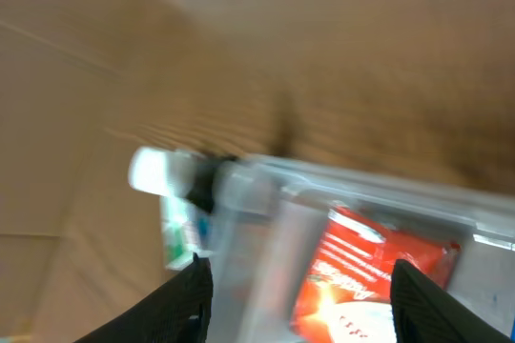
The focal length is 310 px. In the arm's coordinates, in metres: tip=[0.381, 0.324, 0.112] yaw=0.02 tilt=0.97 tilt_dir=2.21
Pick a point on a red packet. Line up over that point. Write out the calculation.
Red packet: pixel (343, 308)
Where the gripper would land: (433, 277)
Gap right in the picture ≈ -0.036 m
Gap up in the picture ≈ -0.016 m
Picture right, in the arm's axes = (cos(yaw), sin(yaw)) = (cos(0.02), sin(0.02)) = (1.000, 0.020)
Picture up, in the arm's axes = (-sin(yaw), cos(yaw)) = (-0.020, 1.000)
Move = gap right × picture right + gap up × picture up = -0.036 × (1.000, 0.020) + (-0.016) × (-0.020, 1.000) = (-0.036, -0.017) m
New position = tip + move = (0.381, 0.324) + (-0.036, -0.017) = (0.345, 0.307) m
Distance to move = √((-0.036)² + (-0.017)²) = 0.040 m
Lined up before moving (within 0.02 m)? 0.040 ≥ 0.02, so no
